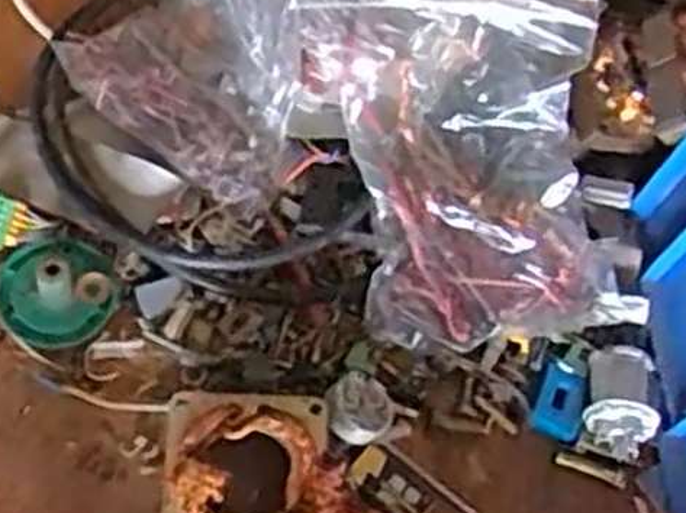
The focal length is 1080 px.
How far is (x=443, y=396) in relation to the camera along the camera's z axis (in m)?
0.626

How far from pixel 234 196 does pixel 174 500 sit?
17.9 cm

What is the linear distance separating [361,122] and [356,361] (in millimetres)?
139

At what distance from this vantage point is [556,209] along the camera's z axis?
0.614 metres

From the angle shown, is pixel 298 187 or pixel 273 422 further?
pixel 298 187

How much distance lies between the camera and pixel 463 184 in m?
0.622

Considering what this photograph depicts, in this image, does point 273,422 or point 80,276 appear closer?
point 273,422

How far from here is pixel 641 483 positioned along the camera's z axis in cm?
62.9

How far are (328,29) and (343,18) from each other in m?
0.011

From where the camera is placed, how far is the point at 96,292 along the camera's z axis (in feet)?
2.017

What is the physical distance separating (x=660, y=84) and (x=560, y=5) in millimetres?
73

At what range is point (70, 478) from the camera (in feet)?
1.887

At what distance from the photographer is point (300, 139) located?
0.666m

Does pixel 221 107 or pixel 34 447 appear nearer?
pixel 34 447

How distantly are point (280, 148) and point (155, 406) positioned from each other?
169 millimetres

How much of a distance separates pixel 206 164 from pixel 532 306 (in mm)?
200

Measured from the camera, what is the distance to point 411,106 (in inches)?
25.38

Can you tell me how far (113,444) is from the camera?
0.587m

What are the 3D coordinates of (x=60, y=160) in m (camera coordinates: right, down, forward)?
(-0.166, -0.057, 0.625)

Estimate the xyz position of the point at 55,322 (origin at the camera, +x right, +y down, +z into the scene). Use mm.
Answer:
(-162, 38, 605)

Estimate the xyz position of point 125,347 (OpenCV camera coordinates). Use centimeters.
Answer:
(-12.4, 5.2, 61.1)
